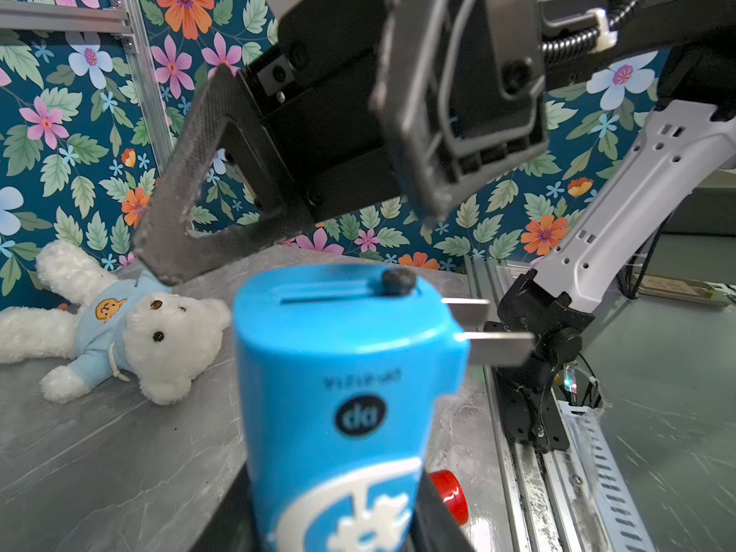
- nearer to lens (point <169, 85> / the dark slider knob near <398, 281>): The dark slider knob near <398, 281>.
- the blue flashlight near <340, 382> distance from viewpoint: 46 millimetres.
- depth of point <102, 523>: 281 millimetres.
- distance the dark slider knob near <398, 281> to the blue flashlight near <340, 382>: 24 millimetres.
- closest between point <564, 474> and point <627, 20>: Point <627, 20>.
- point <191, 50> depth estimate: 591 millimetres.
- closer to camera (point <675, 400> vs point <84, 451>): Point <84, 451>.
